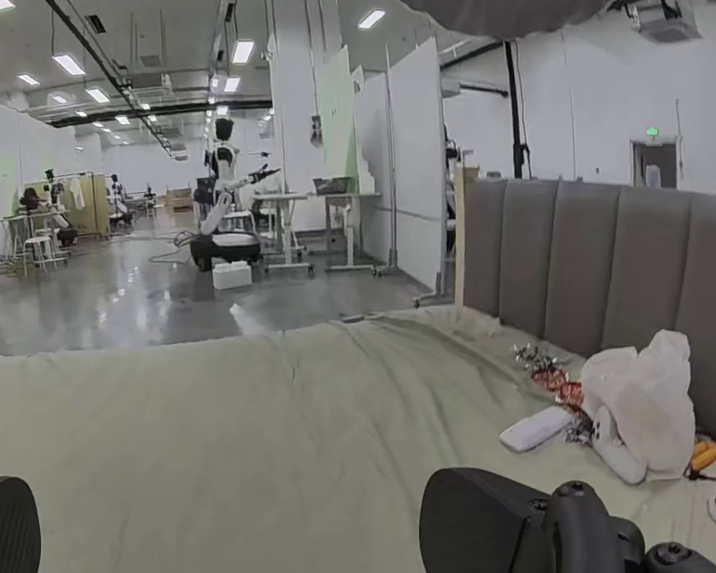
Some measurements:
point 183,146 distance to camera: 6.42 meters
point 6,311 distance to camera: 2.64 meters
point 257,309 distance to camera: 2.82 meters
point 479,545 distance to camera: 0.08 meters
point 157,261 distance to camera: 4.47 meters
